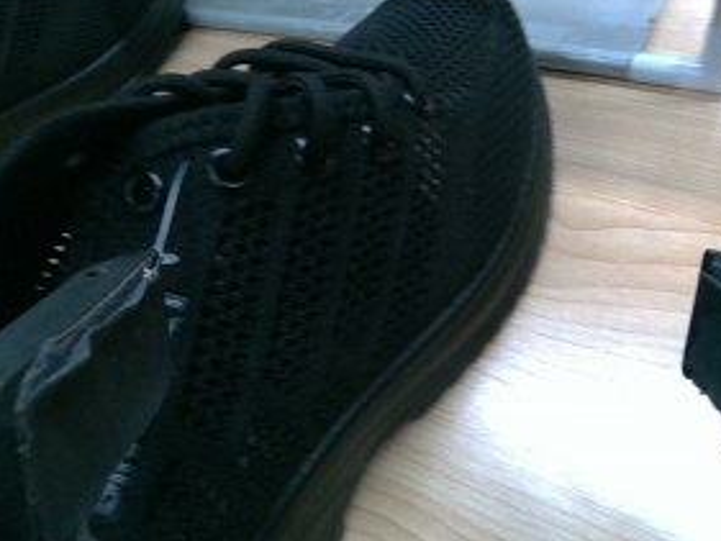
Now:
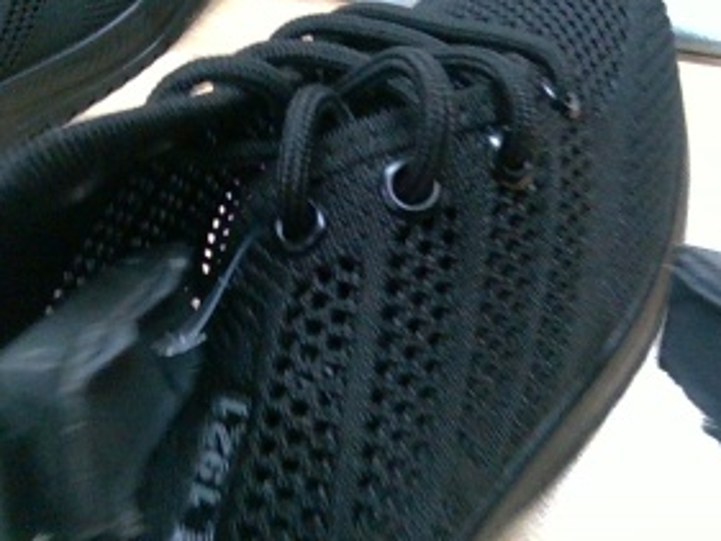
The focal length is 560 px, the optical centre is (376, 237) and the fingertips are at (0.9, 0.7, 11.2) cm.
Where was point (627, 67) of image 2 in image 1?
[483, 81]
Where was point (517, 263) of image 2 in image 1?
[382, 214]
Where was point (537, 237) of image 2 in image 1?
[398, 196]
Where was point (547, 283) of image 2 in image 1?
[406, 230]
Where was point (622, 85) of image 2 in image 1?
[476, 94]
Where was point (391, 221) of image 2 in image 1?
[297, 180]
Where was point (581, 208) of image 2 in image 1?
[435, 179]
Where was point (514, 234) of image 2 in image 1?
[380, 193]
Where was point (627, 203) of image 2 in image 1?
[477, 178]
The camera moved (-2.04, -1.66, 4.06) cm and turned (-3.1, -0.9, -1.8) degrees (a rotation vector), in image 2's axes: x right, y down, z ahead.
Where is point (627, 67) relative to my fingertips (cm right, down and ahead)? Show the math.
In image 1: (483, 81)
Lens distortion: small
Without the rotation = (483, 81) rotated by (3.1, 0.9, 1.8) degrees = (499, 51)
Parallax in x = 499 − 627 = -128 px
Pixels from centre = 499 − 376 = 123 px
Depth = (focal length × move right − pixels from centre × move ahead) ÷ parallax = (560 × (-2.04) − 123 × 4.06) ÷ (-128) = (-1142.4 − 499.38) ÷ (-128) = -1641.78 ÷ (-128) = 12.8 cm
Right of the camera = (x − centre x) × depth ÷ focal length = (627 − 376) × 12.8 ÷ 560 = 5.7 cm
Down from the camera = (y − centre y) × depth ÷ focal length = (67 − 237) × 12.8 ÷ 560 = -3.9 cm
Offset = (right, down, depth) − fingertips = (5.7, -3.9, 12.8) − (0.9, 0.7, 11.2) = (4.8, -4.6, 1.6) cm
Would closing now pinch that exact spot? no
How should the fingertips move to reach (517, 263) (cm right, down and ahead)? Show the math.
In image 1: (382, 214)
Lens distortion: small
Without the rotation = (382, 214) rotated by (3.1, 0.9, 1.8) degrees = (392, 184)
Parallax in x = 392 − 517 = -125 px
Pixels from centre = 392 − 376 = 16 px
Depth = (focal length × move right − pixels from centre × move ahead) ÷ parallax = (560 × (-2.04) − 16 × 4.06) ÷ (-125) = (-1142.4 − 64.96) ÷ (-125) = -1207.36 ÷ (-125) = 9.7 cm
Right of the camera = (x − centre x) × depth ÷ focal length = (517 − 376) × 9.7 ÷ 560 = 2.4 cm
Down from the camera = (y − centre y) × depth ÷ focal length = (263 − 237) × 9.7 ÷ 560 = 0.5 cm
Offset = (right, down, depth) − fingertips = (2.4, 0.5, 9.7) − (0.9, 0.7, 11.2) = (1.5, -0.2, -1.5) cm
Would closing now pinch that exact spot? yes
